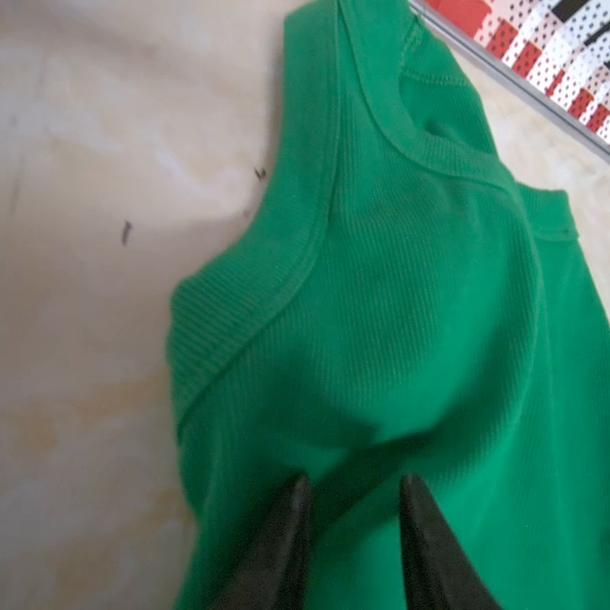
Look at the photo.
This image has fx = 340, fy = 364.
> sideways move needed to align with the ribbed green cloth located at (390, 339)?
13 mm right
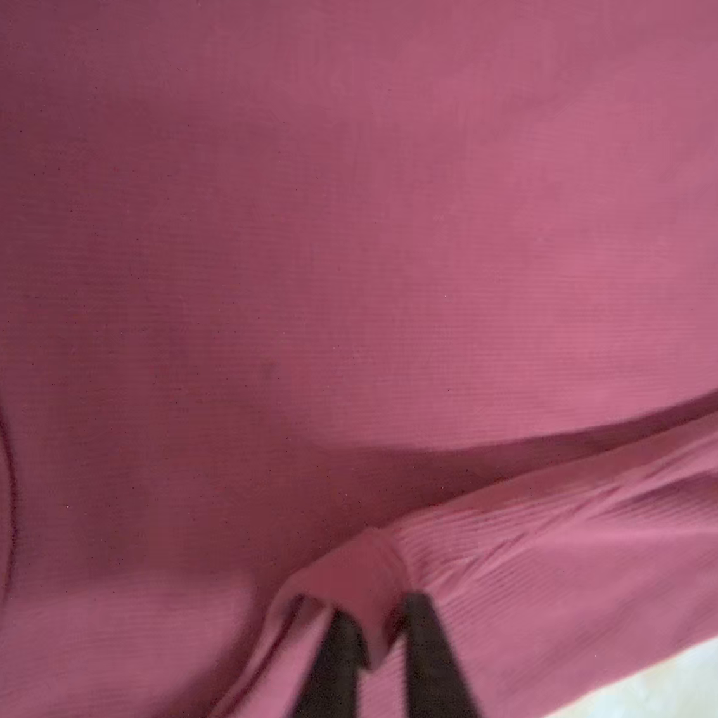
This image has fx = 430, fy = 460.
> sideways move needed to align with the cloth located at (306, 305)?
18 mm left
